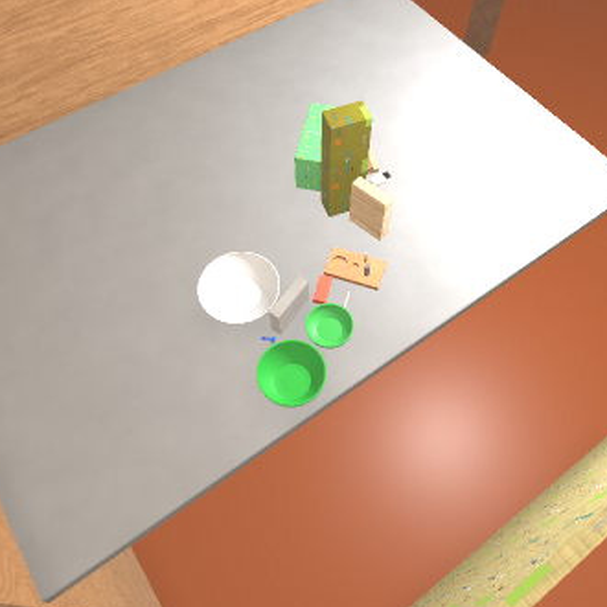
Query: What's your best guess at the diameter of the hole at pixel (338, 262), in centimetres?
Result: 2.9
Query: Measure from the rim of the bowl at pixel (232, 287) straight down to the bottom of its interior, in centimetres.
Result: 3.5
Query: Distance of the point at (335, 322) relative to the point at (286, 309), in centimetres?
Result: 10.4
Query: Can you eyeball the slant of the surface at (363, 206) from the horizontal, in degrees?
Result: 90
